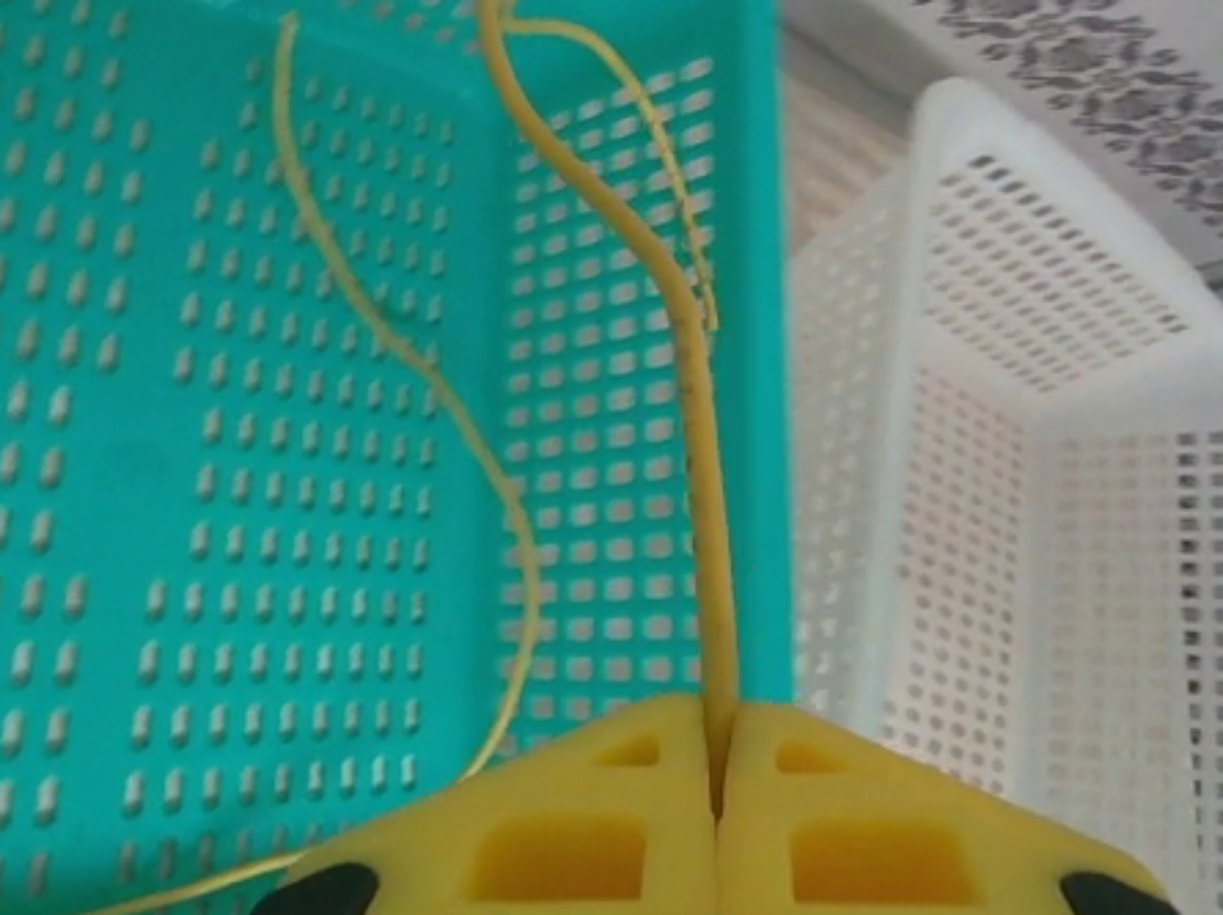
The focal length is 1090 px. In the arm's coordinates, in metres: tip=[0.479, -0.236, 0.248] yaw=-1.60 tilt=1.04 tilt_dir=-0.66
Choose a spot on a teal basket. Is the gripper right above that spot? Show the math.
Teal basket: at (188, 586)
Spot straight below the gripper: (31, 722)
Offset right in the image ≈ 0.029 m
Offset up in the image ≈ 0.033 m
Image right, in the arm's axes = (cos(yaw), sin(yaw)) = (cos(-1.60), sin(-1.60)) = (-0.029, -1.000)
Image up, in the arm's axes = (-sin(yaw), cos(yaw)) = (1.000, -0.029)
Move = offset right × image right + offset up × image up = 0.029 × (-0.029, -1.000) + 0.033 × (1.000, -0.029) = (0.032, -0.030) m
Goal = tip + move = (0.479, -0.236) + (0.032, -0.030) = (0.511, -0.266) m
Length of the move = √(0.032² + (-0.030)²) = 0.044 m
Lined up (within 0.02 m)? 0.044 ≥ 0.02, so no
